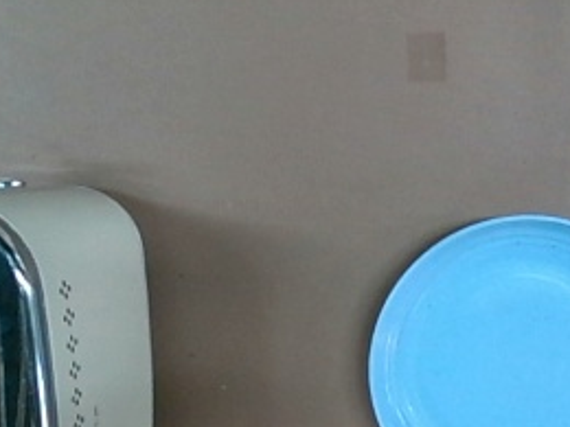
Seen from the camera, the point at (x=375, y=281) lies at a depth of 548 mm.
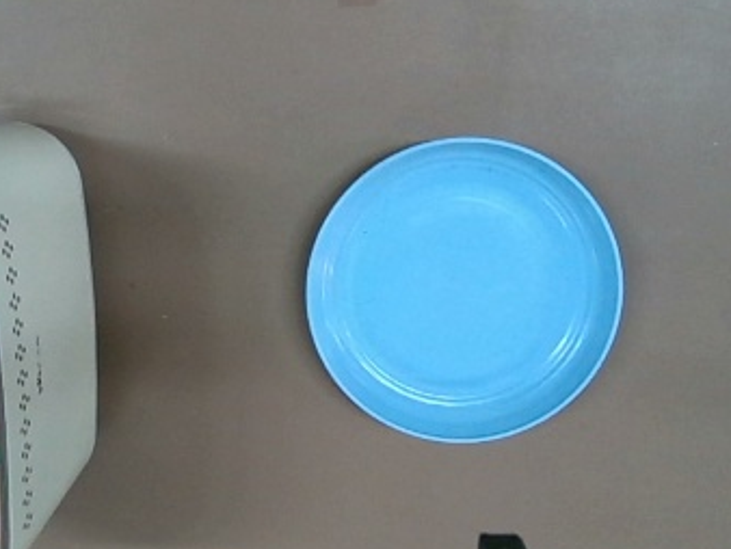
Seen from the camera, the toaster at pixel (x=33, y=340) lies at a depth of 422 mm.
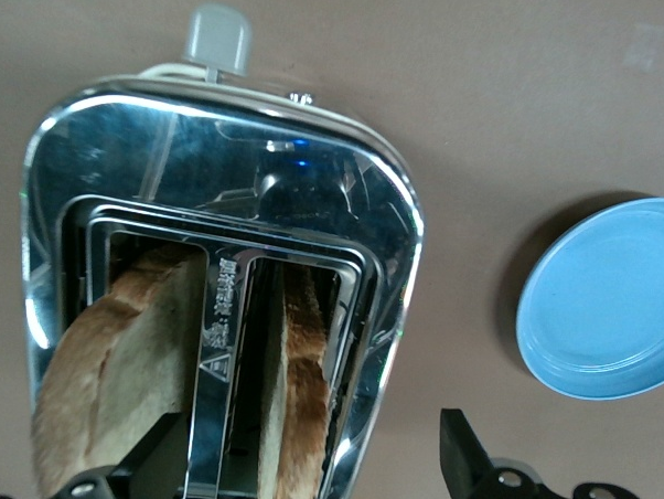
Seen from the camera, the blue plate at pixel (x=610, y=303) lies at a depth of 380 mm.
